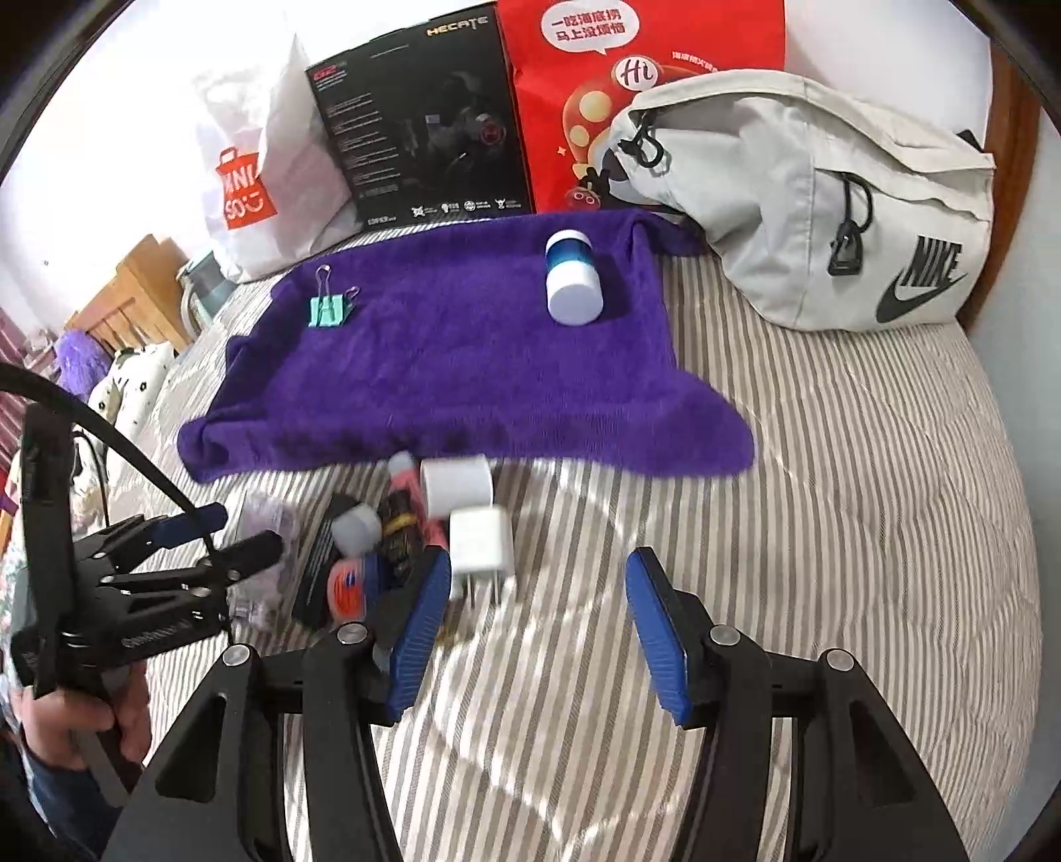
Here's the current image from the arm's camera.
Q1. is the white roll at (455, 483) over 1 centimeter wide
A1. yep

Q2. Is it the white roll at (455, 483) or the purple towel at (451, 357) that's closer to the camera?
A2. the white roll

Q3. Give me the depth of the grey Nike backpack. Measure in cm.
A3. 15.8 centimeters

